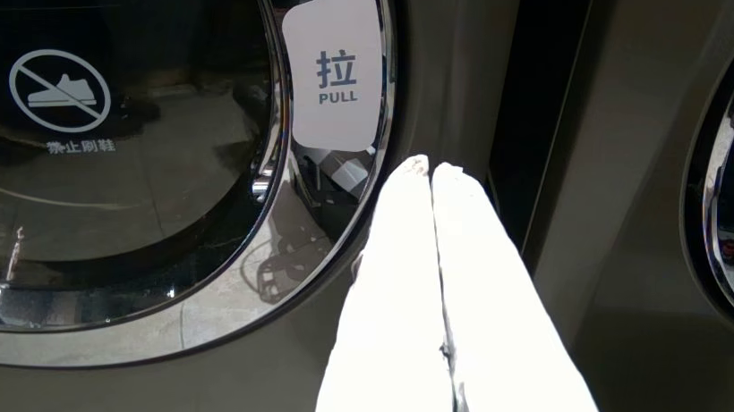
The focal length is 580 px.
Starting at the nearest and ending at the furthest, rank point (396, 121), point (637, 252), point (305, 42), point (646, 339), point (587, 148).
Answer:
point (305, 42), point (396, 121), point (587, 148), point (637, 252), point (646, 339)

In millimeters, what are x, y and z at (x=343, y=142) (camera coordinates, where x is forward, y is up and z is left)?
(358, 39, 15)

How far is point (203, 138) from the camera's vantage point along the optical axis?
36.8 cm

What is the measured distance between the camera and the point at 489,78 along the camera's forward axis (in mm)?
356

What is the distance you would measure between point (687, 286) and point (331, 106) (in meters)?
0.31

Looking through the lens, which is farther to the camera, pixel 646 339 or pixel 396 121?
pixel 646 339

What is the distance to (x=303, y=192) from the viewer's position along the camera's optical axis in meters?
0.38

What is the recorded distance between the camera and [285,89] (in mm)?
332

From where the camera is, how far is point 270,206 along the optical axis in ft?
1.27

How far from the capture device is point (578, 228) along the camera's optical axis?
1.410ft

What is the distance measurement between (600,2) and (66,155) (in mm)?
332

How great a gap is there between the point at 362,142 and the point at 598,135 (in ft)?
0.50

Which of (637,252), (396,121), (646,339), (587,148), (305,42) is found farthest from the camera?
(646,339)

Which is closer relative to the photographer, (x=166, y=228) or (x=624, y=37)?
(x=624, y=37)

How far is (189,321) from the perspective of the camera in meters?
0.46

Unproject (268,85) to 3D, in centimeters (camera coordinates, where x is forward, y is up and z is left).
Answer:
(33.5, 6.9, 5.6)

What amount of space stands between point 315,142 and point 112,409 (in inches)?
15.39

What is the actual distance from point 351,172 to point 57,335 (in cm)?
28.1

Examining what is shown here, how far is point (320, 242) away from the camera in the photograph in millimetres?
417

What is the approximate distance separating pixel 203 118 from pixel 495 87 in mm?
180

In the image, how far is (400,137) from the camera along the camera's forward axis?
365mm

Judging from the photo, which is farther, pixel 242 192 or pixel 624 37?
pixel 242 192

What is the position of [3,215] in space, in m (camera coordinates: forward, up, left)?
(0.406, -0.007, 0.251)
